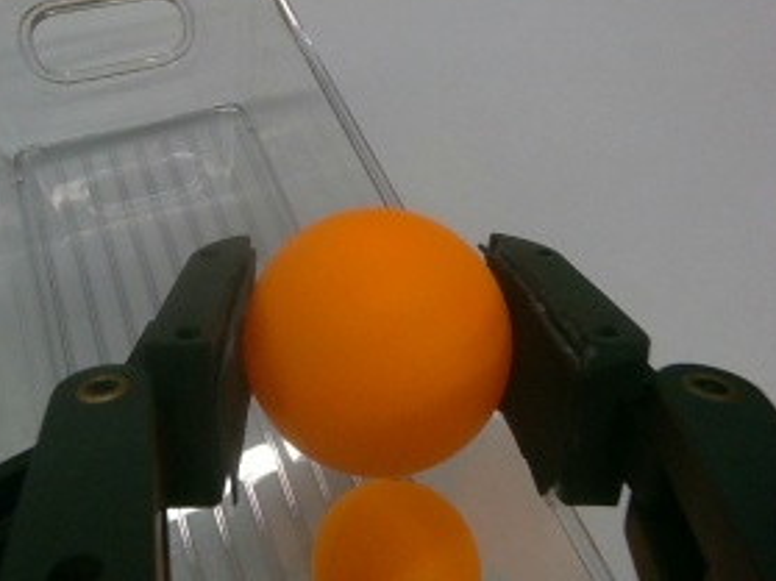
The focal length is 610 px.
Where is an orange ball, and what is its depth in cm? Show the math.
Pixel: (396, 532)
Endpoints: (318, 530), (468, 530)
Span in pixels = 468 − 318 = 150 px
True span ≈ 3.6 cm
Distance = focal length × true span ÷ span in pixels = 610 × 3.6 ÷ 150 = 14.6 cm
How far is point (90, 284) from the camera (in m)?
0.204
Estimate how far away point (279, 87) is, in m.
0.261
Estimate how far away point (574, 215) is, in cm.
23.9
